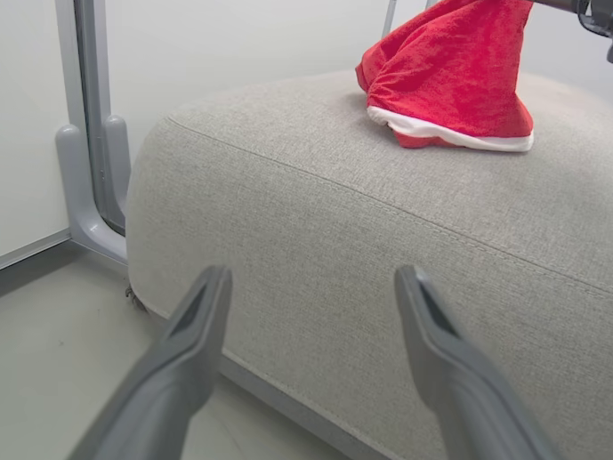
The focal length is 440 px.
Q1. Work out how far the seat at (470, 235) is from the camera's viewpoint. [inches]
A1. Maybe 12.1 in.

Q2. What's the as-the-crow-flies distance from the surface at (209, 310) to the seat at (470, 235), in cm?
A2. It comes to 26.0 cm.

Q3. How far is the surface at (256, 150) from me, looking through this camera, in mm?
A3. I'd say 395 mm.

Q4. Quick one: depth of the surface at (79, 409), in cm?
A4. 51.8 cm.

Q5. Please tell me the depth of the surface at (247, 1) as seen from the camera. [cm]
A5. Estimated at 86.1 cm.

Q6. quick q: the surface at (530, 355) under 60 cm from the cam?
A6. Yes

